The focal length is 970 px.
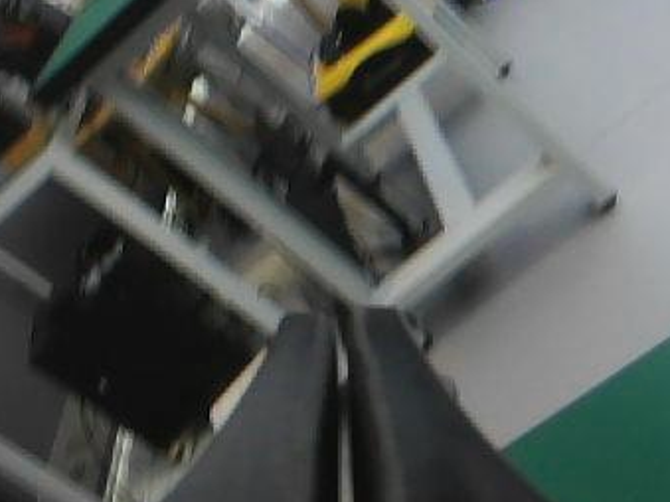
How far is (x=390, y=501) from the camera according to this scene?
8.1cm

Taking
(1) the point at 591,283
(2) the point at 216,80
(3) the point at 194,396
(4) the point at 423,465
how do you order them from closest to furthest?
1. (4) the point at 423,465
2. (1) the point at 591,283
3. (3) the point at 194,396
4. (2) the point at 216,80

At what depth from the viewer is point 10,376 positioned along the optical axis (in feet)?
9.267

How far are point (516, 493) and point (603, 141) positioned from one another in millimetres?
2032

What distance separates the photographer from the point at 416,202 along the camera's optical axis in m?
2.534

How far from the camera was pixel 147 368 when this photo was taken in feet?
7.606

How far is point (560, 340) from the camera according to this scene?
1.675 m

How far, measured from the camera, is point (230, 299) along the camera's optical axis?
1.974 meters

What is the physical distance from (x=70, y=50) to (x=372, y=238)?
0.911 meters

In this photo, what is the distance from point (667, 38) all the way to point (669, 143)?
404mm

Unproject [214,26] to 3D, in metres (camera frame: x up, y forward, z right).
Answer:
(0.685, 2.929, -0.370)

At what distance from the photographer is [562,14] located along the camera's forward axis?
2640 millimetres

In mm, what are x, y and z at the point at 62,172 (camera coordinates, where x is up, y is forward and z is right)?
(151, 1885, -527)

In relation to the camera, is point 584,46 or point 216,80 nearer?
point 584,46

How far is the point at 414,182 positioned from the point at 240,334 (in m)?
0.660

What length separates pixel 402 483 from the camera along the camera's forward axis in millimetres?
82

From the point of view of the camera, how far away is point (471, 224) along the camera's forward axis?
1872mm

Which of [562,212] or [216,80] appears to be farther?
[216,80]

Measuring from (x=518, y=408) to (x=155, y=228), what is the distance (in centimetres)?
76.4

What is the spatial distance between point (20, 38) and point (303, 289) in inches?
31.62

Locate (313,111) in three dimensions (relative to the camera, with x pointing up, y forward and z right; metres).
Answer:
(0.421, 2.931, -0.066)

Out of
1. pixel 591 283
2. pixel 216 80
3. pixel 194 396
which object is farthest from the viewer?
pixel 216 80
